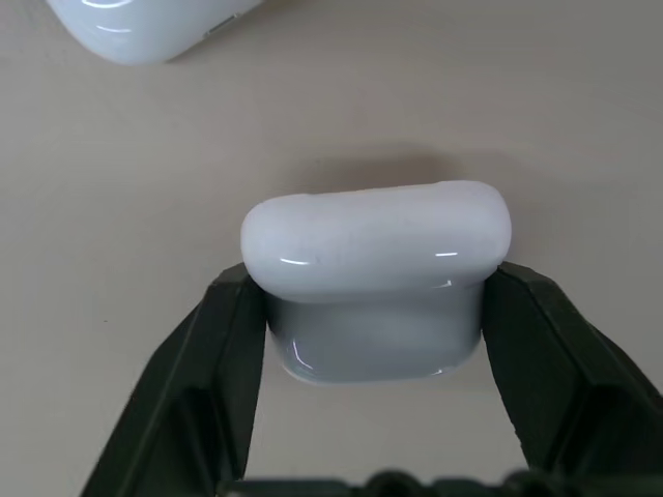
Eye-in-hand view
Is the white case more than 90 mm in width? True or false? false
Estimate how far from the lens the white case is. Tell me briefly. From the viewpoint of this photo, the white case is 76 mm away.
